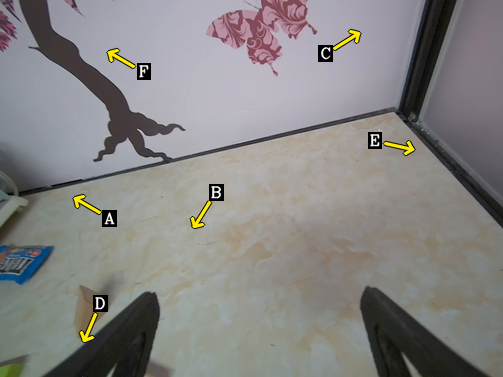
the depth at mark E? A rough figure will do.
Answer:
Close to 355 millimeters.
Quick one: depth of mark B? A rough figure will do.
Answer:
It's roughly 366 millimeters from the lens.
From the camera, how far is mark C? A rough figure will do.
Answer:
360 millimeters from the camera.
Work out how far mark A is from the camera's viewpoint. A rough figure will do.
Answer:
Roughly 510 millimeters.
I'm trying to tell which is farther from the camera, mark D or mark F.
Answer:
It would be mark F.
